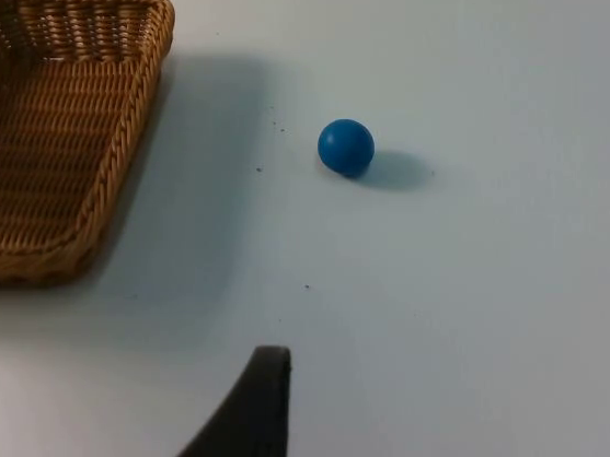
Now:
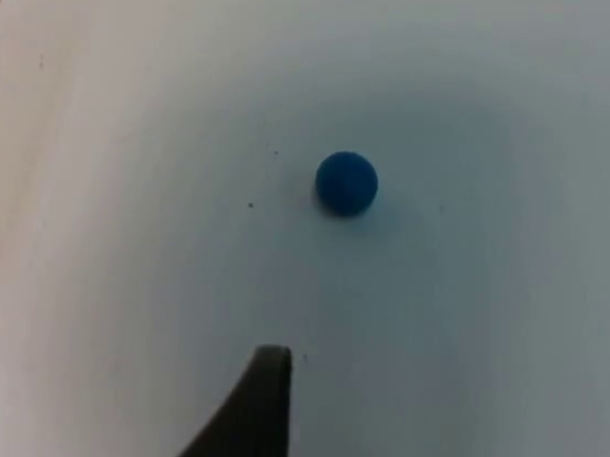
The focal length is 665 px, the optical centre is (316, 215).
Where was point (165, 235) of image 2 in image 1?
[182, 194]
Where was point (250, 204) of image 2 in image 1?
[260, 170]
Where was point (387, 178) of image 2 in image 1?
[384, 149]
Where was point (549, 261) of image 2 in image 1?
[532, 213]
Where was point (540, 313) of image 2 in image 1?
[525, 253]
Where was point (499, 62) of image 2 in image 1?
[484, 60]
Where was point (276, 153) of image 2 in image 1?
[284, 130]
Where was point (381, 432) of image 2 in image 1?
[380, 349]
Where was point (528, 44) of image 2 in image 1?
[509, 46]
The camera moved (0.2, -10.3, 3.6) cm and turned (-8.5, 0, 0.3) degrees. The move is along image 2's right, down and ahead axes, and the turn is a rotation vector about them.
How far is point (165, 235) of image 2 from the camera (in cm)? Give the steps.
Same point in image 1: (182, 194)
Lens distortion: small
Without the rotation = (182, 194) rotated by (8.5, 0, -0.3) degrees = (180, 95)
Parallax in y = 95 - 235 = -140 px
Pixels from centre = 95 - 215 = -120 px
Depth = (focal length × move down - pixels from centre × move ahead) / parallax = (665 × (-10.3) - (-120) × 3.6) / (-140) = (-6849.5 - (-432)) / (-140) = -6417.5 / (-140) = 45.8 cm
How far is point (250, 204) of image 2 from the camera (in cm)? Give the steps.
Same point in image 1: (260, 170)
Lens distortion: small
Without the rotation = (260, 170) rotated by (8.5, 0, -0.3) degrees = (258, 69)
Parallax in y = 69 - 204 = -135 px
Pixels from centre = 69 - 215 = -146 px
Depth = (focal length × move down - pixels from centre × move ahead) / parallax = (665 × (-10.3) - (-146) × 3.6) / (-135) = (-6849.5 - (-525.6)) / (-135) = -6323.9 / (-135) = 46.8 cm
